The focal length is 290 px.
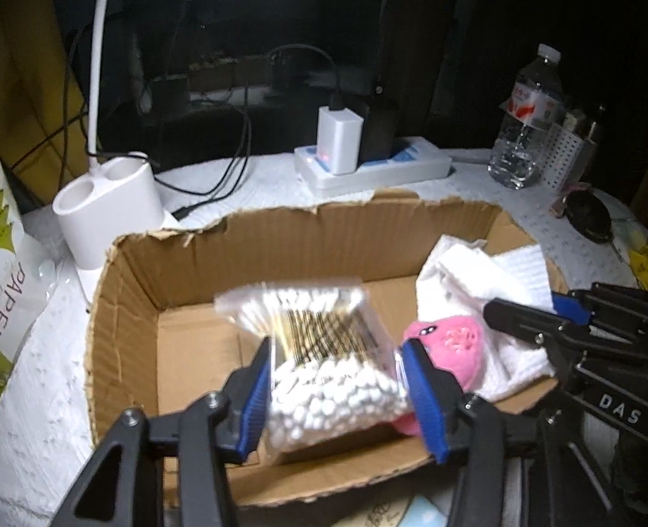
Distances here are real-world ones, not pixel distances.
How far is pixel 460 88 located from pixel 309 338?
0.48 metres

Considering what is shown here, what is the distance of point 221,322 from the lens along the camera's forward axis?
0.583 ft

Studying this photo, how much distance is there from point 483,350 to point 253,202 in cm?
23.8

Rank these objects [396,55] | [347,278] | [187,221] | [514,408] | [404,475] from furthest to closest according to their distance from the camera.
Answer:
[396,55], [187,221], [347,278], [404,475], [514,408]

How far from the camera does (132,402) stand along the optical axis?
11.0 cm

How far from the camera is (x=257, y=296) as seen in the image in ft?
0.42

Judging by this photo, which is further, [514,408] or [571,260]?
[571,260]

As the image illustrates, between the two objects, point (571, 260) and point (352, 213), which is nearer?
point (352, 213)

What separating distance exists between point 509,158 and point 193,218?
1.339ft

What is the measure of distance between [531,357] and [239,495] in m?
0.14

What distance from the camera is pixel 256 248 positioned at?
166 millimetres

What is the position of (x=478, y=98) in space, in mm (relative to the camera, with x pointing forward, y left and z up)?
(402, -269, 297)

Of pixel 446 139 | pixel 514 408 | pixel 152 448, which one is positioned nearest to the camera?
pixel 152 448

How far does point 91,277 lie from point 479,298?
0.28 metres

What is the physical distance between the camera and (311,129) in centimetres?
32.6

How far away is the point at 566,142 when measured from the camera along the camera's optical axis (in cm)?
31.2

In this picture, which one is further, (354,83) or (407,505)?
(354,83)

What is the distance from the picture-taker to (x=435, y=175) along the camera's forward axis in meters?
0.34

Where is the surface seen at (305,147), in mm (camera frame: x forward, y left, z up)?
(316, 23, 133)

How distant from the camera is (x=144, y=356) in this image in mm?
138

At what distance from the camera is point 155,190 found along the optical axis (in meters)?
0.22

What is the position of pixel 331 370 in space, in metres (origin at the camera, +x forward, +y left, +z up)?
(0.102, -0.002, -0.039)

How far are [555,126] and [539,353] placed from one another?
43.5 cm
